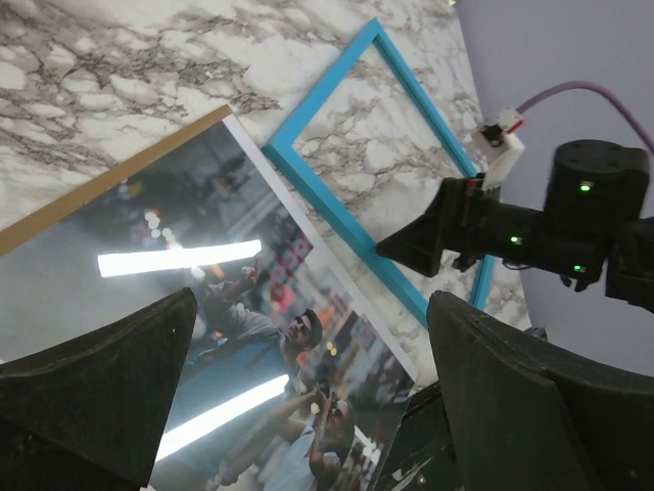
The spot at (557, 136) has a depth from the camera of 77.8 centimeters.
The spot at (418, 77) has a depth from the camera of 70.0 centimeters.
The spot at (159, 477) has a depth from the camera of 30.3 centimeters.
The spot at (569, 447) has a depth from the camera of 6.3 centimeters.
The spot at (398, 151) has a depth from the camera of 61.2 centimeters.
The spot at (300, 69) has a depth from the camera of 50.3 centimeters.
